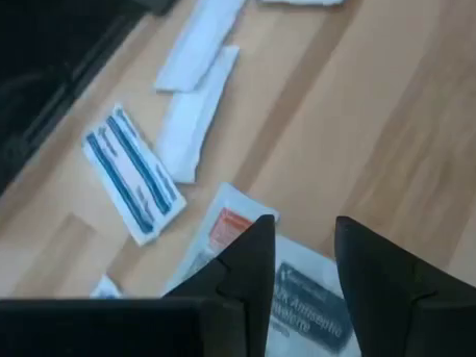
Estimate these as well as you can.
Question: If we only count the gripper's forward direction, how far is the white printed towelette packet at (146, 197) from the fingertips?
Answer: 65 mm forward.

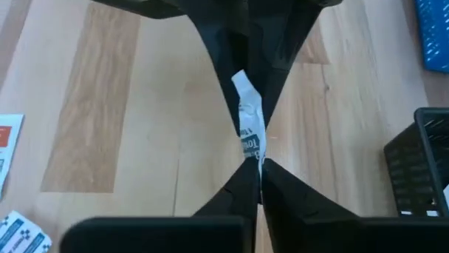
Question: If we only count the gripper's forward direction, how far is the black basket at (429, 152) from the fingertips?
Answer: 31 mm forward.

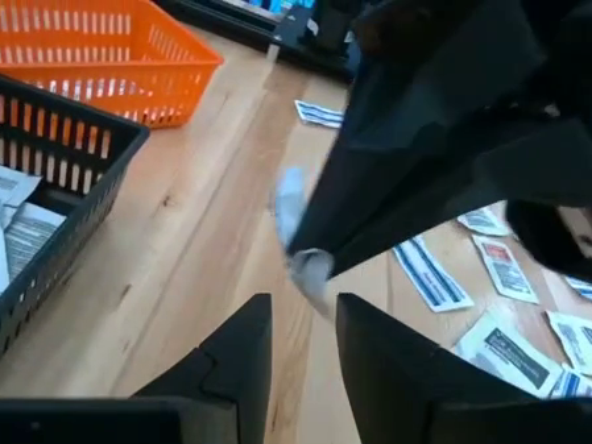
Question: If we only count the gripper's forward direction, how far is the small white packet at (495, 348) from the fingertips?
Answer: 119 mm forward.

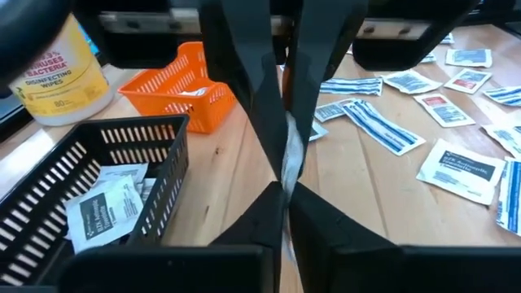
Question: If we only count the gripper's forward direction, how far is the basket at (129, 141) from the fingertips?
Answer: 142 mm forward.

